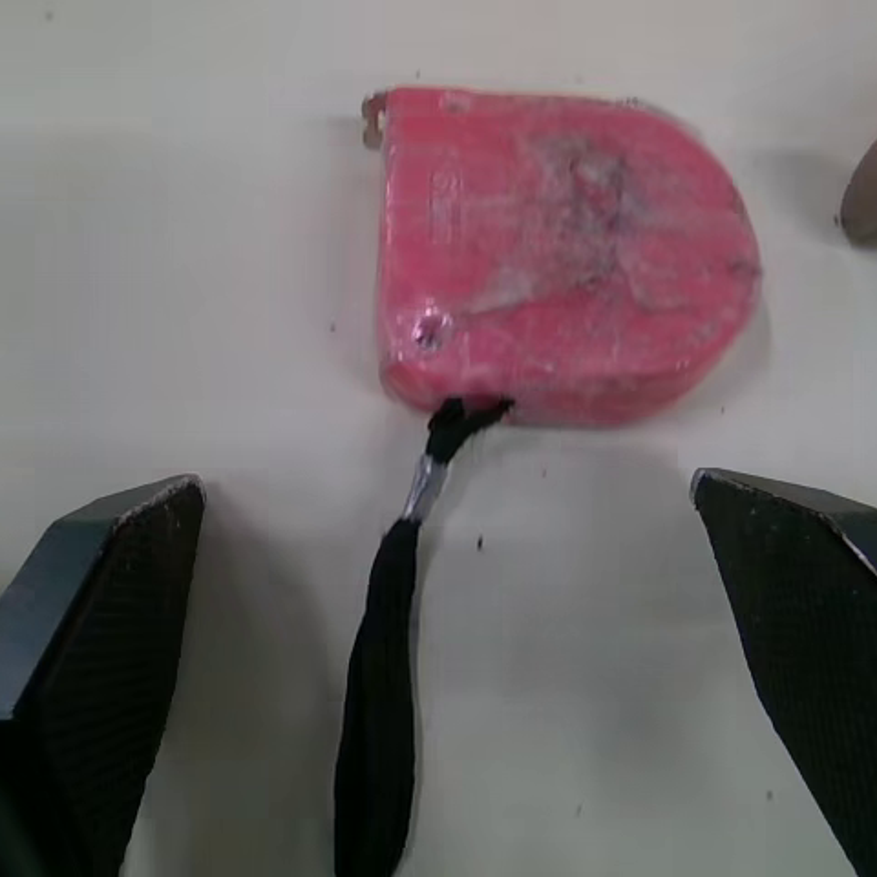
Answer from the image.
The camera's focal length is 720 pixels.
the pink tape measure @ column 561, row 254 width estimate: 5.7 centimetres
the pink tape measure @ column 561, row 254 depth from viewpoint: 10.4 centimetres
